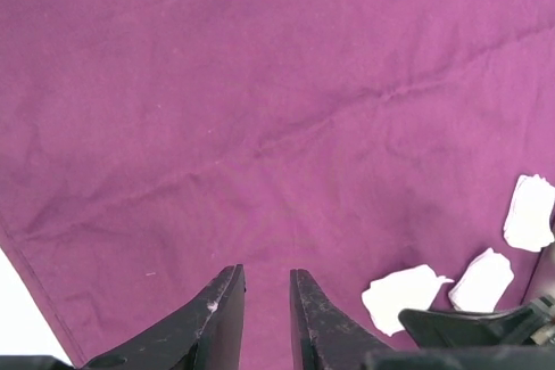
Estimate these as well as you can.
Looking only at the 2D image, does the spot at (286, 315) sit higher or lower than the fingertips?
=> lower
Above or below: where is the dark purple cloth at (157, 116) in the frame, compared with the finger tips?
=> above
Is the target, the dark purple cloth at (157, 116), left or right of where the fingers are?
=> left
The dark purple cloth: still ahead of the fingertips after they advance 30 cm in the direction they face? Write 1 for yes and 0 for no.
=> 0
